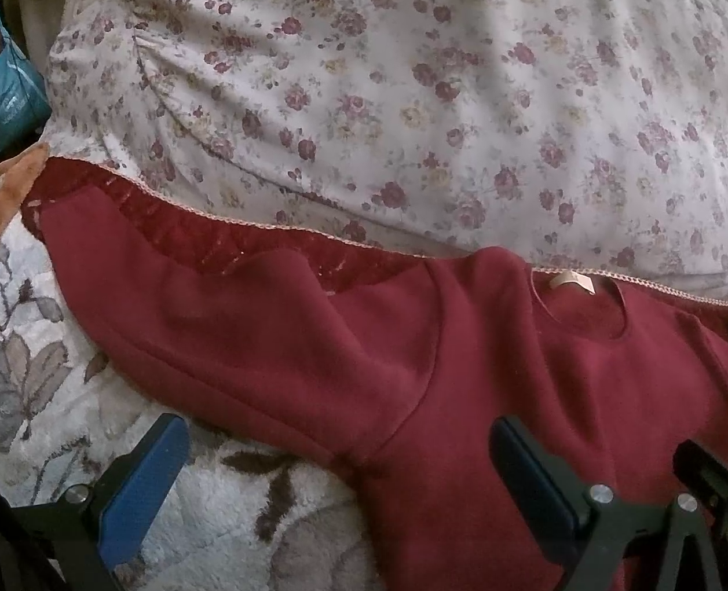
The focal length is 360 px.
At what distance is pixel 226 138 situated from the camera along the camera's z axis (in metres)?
0.336

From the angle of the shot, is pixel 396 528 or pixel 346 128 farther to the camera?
pixel 346 128

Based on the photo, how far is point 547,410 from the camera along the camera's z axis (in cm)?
15.7

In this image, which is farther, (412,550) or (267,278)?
(267,278)

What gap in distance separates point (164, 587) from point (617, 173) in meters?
0.471

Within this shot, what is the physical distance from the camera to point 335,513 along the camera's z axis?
0.136m

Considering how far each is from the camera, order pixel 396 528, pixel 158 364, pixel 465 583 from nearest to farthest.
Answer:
pixel 465 583 → pixel 396 528 → pixel 158 364

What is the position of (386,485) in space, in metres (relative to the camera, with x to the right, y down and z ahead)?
(0.010, 0.078, 0.132)

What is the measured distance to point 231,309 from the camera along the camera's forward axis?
21.0cm

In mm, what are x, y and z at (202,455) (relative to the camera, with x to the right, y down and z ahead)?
(-81, 81, 154)

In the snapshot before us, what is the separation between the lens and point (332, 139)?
1.062ft

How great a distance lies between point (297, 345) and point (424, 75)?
0.289 meters

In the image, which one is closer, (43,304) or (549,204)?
(43,304)

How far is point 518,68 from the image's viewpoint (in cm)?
27.9

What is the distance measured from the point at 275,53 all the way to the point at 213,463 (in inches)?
15.80

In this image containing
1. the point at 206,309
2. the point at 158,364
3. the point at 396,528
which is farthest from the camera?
the point at 206,309

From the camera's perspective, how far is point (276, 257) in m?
0.232

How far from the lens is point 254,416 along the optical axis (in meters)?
0.149

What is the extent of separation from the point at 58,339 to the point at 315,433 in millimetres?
263

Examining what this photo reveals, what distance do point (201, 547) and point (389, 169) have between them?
0.324 metres

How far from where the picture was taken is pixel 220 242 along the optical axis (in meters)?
0.336

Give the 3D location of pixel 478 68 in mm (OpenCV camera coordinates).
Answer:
(116, -223, 286)

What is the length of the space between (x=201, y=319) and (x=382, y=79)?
28.2 cm
